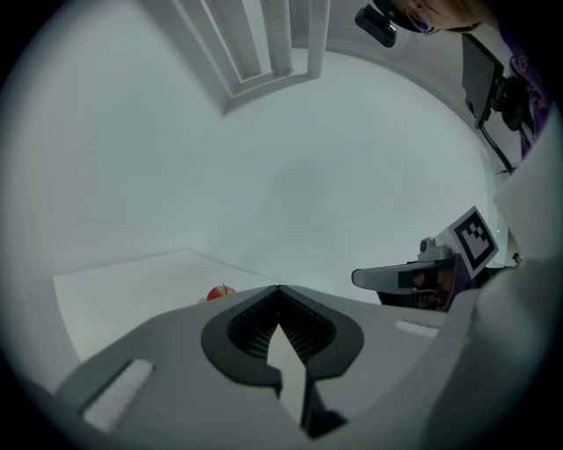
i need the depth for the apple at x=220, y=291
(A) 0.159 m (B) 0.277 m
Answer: B
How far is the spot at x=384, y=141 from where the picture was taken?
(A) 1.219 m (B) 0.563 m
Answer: B
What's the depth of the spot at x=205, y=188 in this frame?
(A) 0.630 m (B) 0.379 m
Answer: A
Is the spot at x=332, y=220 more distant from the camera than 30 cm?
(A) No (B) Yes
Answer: B
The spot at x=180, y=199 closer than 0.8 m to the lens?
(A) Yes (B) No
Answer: A
